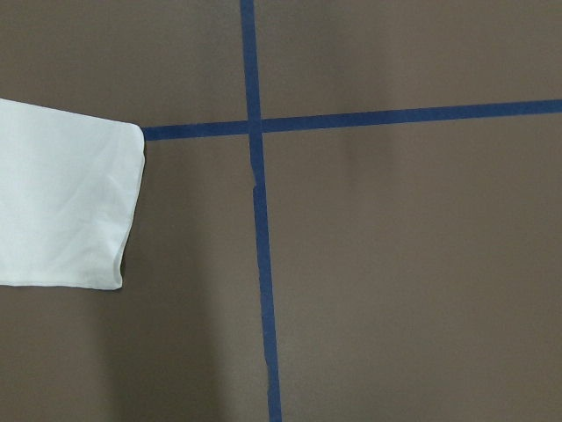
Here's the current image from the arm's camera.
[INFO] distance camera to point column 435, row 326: 32.1 centimeters
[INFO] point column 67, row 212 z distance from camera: 30.5 centimeters
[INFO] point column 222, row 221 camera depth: 31.0 centimeters
